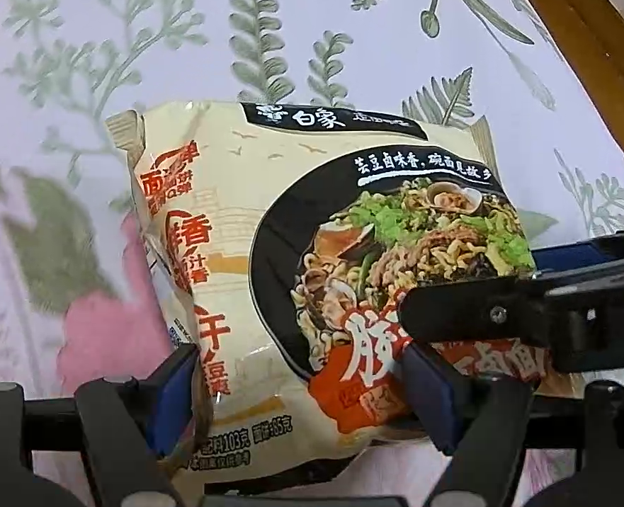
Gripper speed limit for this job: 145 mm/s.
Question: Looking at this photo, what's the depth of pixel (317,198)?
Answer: ~6.9 inches.

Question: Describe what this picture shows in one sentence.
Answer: A cream and black packet of instant noodles lies on a floral-patterned surface, with black gripper parts with blue pads around it.

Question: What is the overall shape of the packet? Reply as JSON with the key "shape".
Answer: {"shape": "roughly square"}

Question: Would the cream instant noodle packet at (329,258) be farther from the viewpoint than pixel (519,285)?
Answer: Yes.

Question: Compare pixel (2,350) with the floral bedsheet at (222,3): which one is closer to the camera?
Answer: Pixel (2,350).

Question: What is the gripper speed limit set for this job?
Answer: 145 mm/s

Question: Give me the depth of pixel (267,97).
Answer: ~11.6 inches.

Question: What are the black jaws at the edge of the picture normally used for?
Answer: Gripping and holding objects

